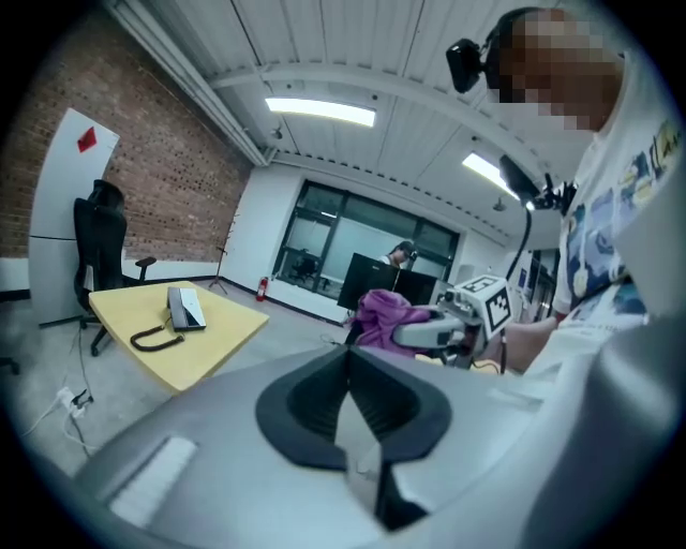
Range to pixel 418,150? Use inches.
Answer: Approximately 69.1 inches
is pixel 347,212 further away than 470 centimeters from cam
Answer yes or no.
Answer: No
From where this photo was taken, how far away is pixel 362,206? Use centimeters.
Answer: Approximately 316.8 centimeters
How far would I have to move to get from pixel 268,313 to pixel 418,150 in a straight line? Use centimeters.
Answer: Approximately 318.4 centimeters
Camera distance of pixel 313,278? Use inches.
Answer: Approximately 122.6 inches
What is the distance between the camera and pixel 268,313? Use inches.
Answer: Approximately 92.3 inches
